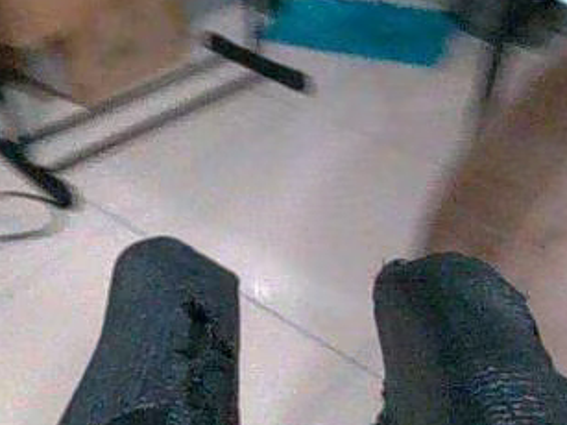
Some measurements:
I need to know which of the point at 479,422 and the point at 128,263 is farther from the camera.
=> The point at 128,263
What's the distance from my viewpoint to the point at 198,407? In m, please.
=> 0.068 metres
Depth of the point at 180,335 from the viewer? In m, please.
=> 0.075 metres
I'm trying to tell which is farther from the camera, the point at 185,376 or the point at 549,122.
=> The point at 549,122
